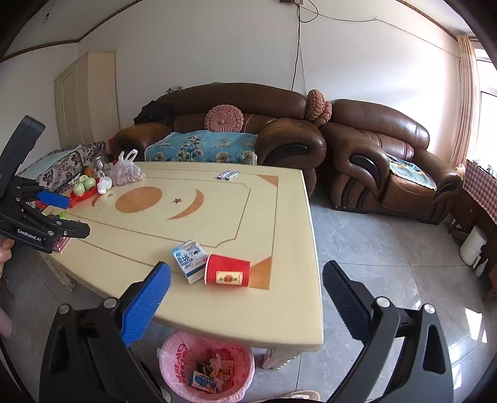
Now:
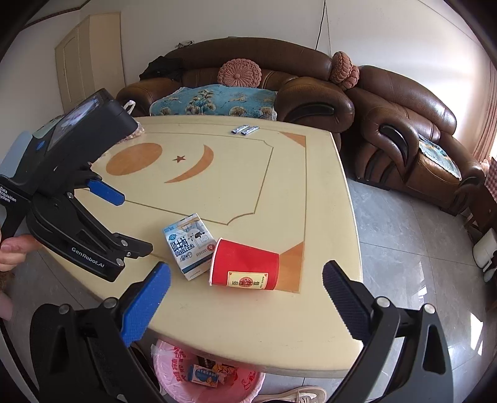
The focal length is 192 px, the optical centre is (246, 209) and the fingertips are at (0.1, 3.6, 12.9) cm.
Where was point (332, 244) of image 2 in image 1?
[294, 256]
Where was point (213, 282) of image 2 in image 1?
[207, 279]
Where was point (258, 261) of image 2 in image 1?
[236, 265]
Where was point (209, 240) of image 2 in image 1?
[203, 255]
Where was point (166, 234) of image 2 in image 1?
[174, 252]
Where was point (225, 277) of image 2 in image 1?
[214, 276]
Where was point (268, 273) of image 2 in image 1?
[242, 272]
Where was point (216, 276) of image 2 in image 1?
[208, 275]
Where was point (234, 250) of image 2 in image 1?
[221, 260]
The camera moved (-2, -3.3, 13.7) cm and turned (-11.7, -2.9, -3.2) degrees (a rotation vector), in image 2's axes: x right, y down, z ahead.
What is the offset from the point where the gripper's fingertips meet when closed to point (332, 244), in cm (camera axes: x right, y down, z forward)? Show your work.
Match in image 1: (294, 256)
Lens distortion: too large to triangulate
Estimated depth ≈ 31.7 cm
Right of the camera ≈ 15.6 cm
Down from the camera ≈ 6.3 cm
From the fingertips = (right, down, depth) - fingertips = (15.6, 6.3, 31.7) - (0.1, 3.6, 12.9) = (15.5, 2.7, 18.8) cm
Would the fingertips close on that exact spot? no
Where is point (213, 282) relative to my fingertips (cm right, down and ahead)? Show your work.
Match in image 1: (207, 279)
Lens distortion: small
With the camera's turn undone = (207, 279) rotated by (11.7, 2.9, 3.2) degrees = (216, 235)
Disparity in y = 235 - 282 = -47 px
Pixels from centre = 235 - 209 = 26 px
Depth = (focal length * move down - pixels from centre * move ahead) / disparity = (192 * (-3.3) - 26 * 13.7) / (-47) = (-633.6 - 356.2) / (-47) = -989.8 / (-47) = 21.1 cm
Right of the camera ≈ -3.8 cm
Down from the camera ≈ 8.6 cm
From the fingertips = (right, down, depth) - fingertips = (-3.8, 8.6, 21.1) - (0.1, 3.6, 12.9) = (-3.9, 5.0, 8.2) cm
Would the fingertips close on that exact spot? no
